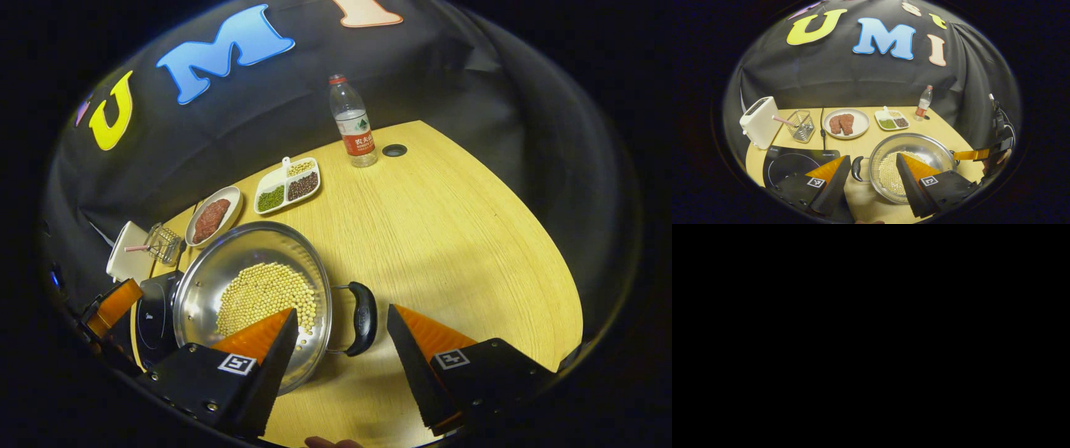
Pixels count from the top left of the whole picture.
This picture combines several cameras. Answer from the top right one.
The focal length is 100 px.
Tell me if the steel pot at x=920, y=146 is nearer to the camera than 40 cm.
yes
Between the black induction cooktop at x=796, y=160 and the surface at x=863, y=52, which is at greater depth?
the surface at x=863, y=52
I want to know how far the surface at x=823, y=118 is from the camera. Report lengths in cm. Roughly is fine.
48 cm
From the camera's point of view, which is nearer: the surface at x=816, y=147 or the surface at x=891, y=106?
the surface at x=816, y=147
distance from camera to the surface at x=939, y=123? Report lengths in cm. Roughly is fine.
54 cm
